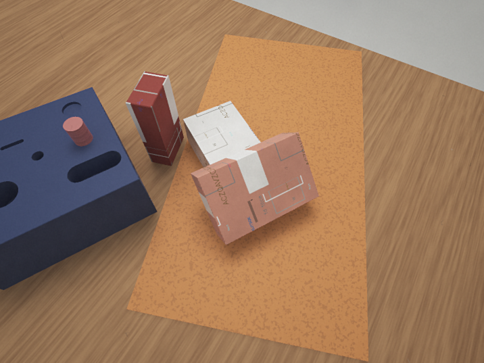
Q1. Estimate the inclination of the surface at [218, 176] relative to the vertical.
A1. around 48 degrees

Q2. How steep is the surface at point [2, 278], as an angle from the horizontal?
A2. around 90 degrees

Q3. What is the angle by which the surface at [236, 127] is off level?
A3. around 0 degrees

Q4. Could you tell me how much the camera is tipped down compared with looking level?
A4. around 60 degrees

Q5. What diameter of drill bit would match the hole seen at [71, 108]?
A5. around 2.2 cm

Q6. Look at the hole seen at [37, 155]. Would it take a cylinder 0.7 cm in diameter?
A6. yes

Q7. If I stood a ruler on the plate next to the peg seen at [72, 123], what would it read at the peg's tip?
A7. around 2.5 cm

